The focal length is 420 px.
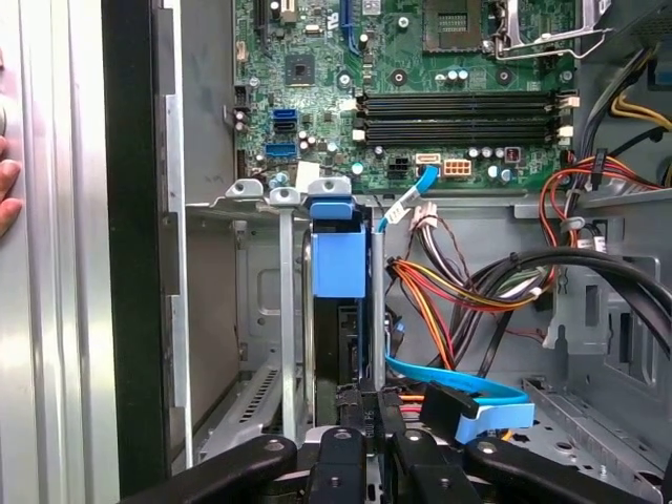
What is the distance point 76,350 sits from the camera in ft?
1.108

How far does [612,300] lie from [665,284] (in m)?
0.101

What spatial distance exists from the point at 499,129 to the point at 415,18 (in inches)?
3.94

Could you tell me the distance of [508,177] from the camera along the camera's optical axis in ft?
0.959

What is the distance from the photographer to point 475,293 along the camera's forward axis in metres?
0.257

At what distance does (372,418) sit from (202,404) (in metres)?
0.115

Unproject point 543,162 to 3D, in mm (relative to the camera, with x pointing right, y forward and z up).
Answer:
(150, 297, 68)

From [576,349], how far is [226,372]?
0.227 m

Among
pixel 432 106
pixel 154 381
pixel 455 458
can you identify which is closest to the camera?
pixel 455 458

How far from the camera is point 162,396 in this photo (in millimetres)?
157

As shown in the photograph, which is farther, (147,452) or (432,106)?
(432,106)

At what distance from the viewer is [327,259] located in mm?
168

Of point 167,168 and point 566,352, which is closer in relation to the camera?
point 167,168

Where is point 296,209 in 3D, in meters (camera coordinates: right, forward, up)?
(-0.016, 0.171, 0.020)

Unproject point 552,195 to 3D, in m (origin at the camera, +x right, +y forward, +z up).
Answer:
(0.149, 0.283, 0.042)

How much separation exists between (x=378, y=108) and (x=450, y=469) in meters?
0.253

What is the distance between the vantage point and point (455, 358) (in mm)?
255

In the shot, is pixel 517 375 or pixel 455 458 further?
pixel 517 375

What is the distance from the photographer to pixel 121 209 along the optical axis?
15.3cm

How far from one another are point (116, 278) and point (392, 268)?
17.9 centimetres

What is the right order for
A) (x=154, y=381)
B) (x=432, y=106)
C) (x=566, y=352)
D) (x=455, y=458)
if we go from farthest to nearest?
1. (x=566, y=352)
2. (x=432, y=106)
3. (x=154, y=381)
4. (x=455, y=458)

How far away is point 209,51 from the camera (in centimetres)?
25.9

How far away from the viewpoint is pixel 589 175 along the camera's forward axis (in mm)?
283
